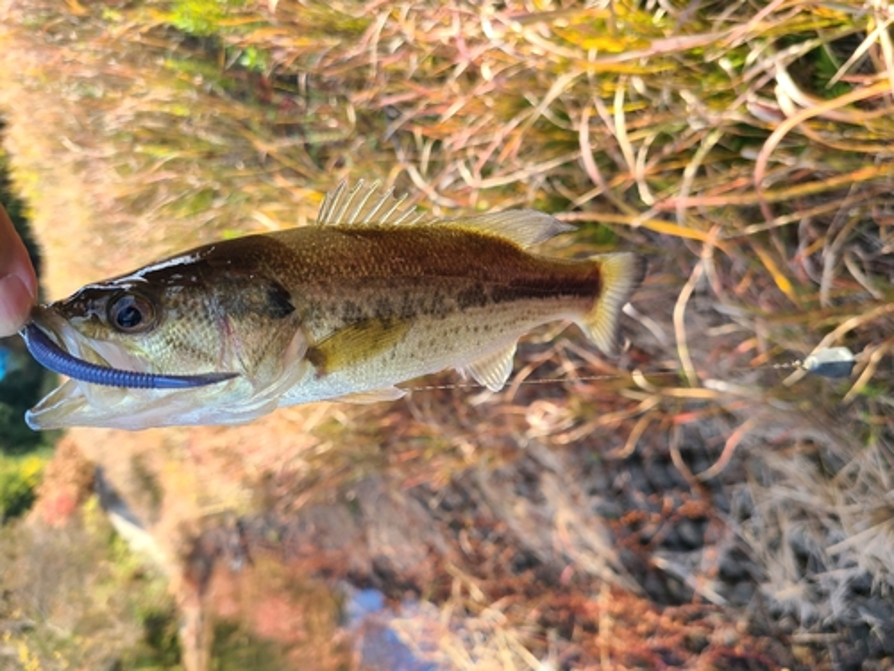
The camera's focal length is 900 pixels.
Quick one: depth of the blue soft plastic lure in centimetres?
Answer: 34.3 centimeters.
dist the spot at pixel (x=367, y=376) to the blue soft plastic lure near (x=104, y=373) in centimetres?
Answer: 10.6 centimeters.
Guess how far the spot at pixel (x=485, y=224) is from the lens. In centimetres, please.
Answer: 42.1 centimeters.
What distance is there between the spot at pixel (x=485, y=224) and the spot at pixel (x=278, y=290) in centimetres?
Answer: 10.6 centimeters.
i need the depth for the spot at pixel (x=367, y=376)
In centimetres, please.
Answer: 38.7 centimeters.
